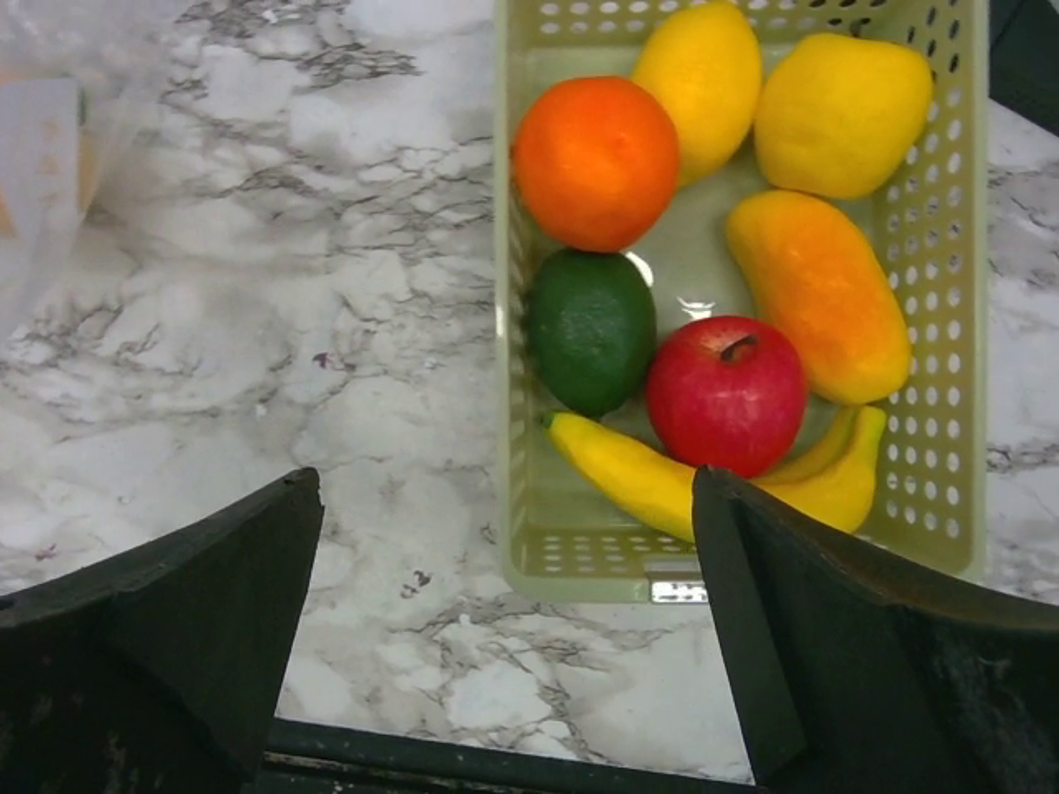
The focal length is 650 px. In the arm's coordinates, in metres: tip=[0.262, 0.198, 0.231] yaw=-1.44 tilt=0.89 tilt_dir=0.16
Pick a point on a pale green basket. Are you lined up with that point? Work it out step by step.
Pale green basket: at (571, 546)
Going straight down, the gripper lands at: (542, 446)
Error right in the image: about 0.015 m
Error up in the image: about -0.049 m
Image right, in the arm's axes = (cos(yaw), sin(yaw)) = (cos(-1.44), sin(-1.44)) = (0.130, -0.991)
Image up, in the arm's axes = (-sin(yaw), cos(yaw)) = (0.991, 0.130)
Move = error right * image right + error up * image up = 0.015 * (0.130, -0.991) + (-0.049) * (0.991, 0.130) = (-0.047, -0.021) m
New position = tip + move = (0.262, 0.198) + (-0.047, -0.021) = (0.215, 0.177) m
Distance to move = sqrt((-0.047)^2 + (-0.021)^2) = 0.051 m
Lined up (within 0.02 m)? 0.051 >= 0.02, so no
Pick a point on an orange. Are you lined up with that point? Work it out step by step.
Orange: at (598, 148)
Going straight down, the gripper lands at: (542, 446)
Error right in the image: about 0.028 m
Error up in the image: about 0.125 m
Image right, in the arm's axes = (cos(yaw), sin(yaw)) = (cos(-1.44), sin(-1.44)) = (0.130, -0.991)
Image up, in the arm's axes = (-sin(yaw), cos(yaw)) = (0.991, 0.130)
Move = error right * image right + error up * image up = 0.028 * (0.130, -0.991) + 0.125 * (0.991, 0.130) = (0.128, -0.011) m
New position = tip + move = (0.262, 0.198) + (0.128, -0.011) = (0.390, 0.187) m
Distance to move = sqrt(0.128^2 + (-0.011)^2) = 0.128 m
Lined up (within 0.02 m)? 0.128 >= 0.02, so no
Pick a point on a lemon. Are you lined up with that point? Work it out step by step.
Lemon: at (844, 106)
Going straight down, the gripper lands at: (542, 446)
Error right in the image: about 0.137 m
Error up in the image: about 0.149 m
Image right, in the arm's axes = (cos(yaw), sin(yaw)) = (cos(-1.44), sin(-1.44)) = (0.130, -0.991)
Image up, in the arm's axes = (-sin(yaw), cos(yaw)) = (0.991, 0.130)
Move = error right * image right + error up * image up = 0.137 * (0.130, -0.991) + 0.149 * (0.991, 0.130) = (0.165, -0.116) m
New position = tip + move = (0.262, 0.198) + (0.165, -0.116) = (0.427, 0.082) m
Distance to move = sqrt(0.165^2 + (-0.116)^2) = 0.202 m
Lined up (within 0.02 m)? 0.202 >= 0.02, so no
